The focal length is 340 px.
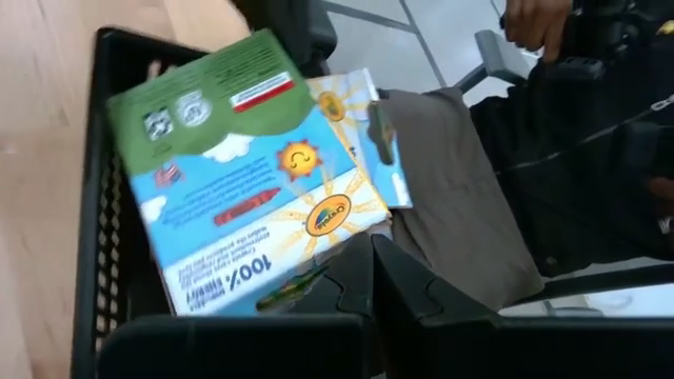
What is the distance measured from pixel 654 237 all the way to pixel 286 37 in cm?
67.5

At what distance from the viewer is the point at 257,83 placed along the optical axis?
0.433ft

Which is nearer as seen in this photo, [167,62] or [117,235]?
[117,235]

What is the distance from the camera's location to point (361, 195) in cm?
11.2

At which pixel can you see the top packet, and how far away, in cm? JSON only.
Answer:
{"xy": [242, 180], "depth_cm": 11.7}

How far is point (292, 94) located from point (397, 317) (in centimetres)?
9.1

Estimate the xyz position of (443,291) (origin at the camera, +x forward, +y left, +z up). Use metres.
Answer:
(0.068, -0.021, -0.020)

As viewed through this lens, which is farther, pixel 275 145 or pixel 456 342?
pixel 275 145

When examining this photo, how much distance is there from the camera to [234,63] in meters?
0.135

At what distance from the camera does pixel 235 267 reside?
10.7 centimetres

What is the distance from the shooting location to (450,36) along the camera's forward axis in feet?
8.158

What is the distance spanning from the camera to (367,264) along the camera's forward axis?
8.2 centimetres

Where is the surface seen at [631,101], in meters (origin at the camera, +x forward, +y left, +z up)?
(0.559, -0.483, 0.151)

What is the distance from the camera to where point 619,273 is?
2.284 ft

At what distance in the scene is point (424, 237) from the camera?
57.5 cm

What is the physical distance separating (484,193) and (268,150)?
606 millimetres

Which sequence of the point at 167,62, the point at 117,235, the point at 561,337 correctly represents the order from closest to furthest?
the point at 561,337 < the point at 117,235 < the point at 167,62

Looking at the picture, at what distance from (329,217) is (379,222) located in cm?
1.6

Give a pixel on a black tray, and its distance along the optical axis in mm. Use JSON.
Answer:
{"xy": [105, 211], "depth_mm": 122}
